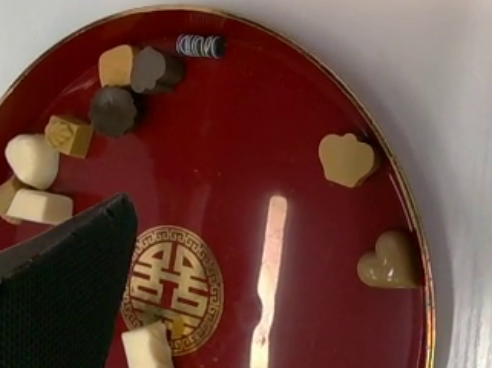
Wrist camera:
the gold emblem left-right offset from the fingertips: 79 millimeters left
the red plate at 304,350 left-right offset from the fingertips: 8 millimeters left
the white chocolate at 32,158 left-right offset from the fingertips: 171 millimeters left
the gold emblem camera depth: 325 millimeters
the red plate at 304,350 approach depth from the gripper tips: 29 millimeters
